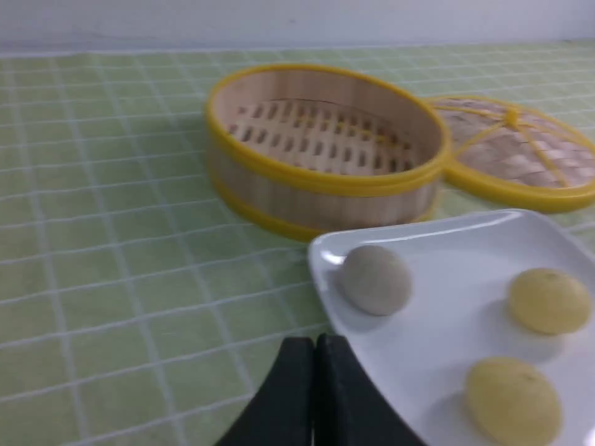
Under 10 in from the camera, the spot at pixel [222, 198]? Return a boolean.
false
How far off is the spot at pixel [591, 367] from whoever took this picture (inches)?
15.3 in
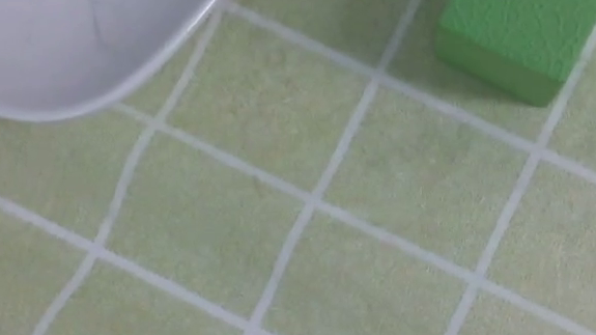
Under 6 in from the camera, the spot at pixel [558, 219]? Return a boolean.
false
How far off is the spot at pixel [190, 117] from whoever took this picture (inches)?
10.5 in
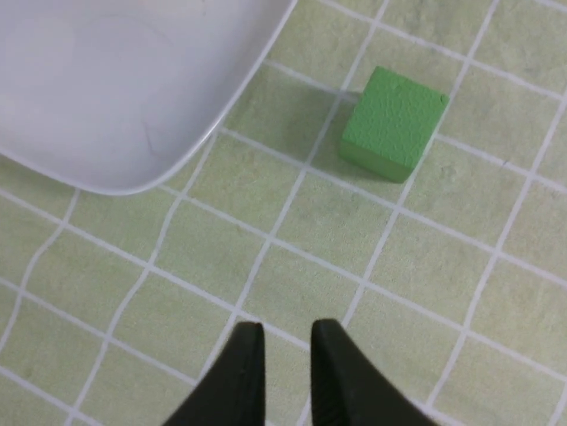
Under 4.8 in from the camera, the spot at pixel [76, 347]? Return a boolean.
false
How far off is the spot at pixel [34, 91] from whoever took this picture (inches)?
10.8 in
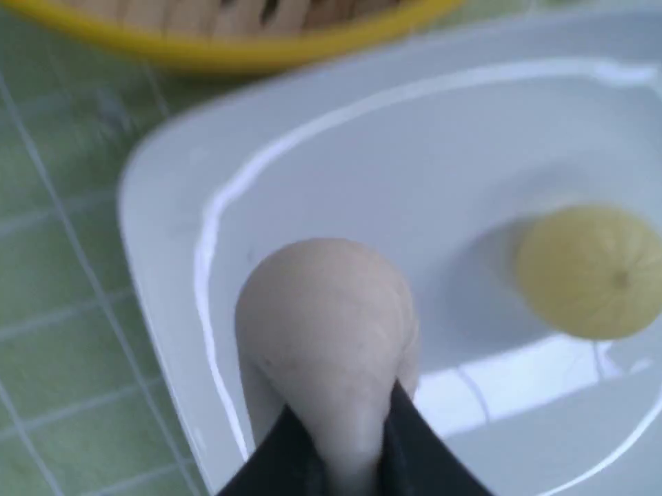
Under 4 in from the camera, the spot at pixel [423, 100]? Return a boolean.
false
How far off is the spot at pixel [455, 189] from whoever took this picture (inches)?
10.3 in
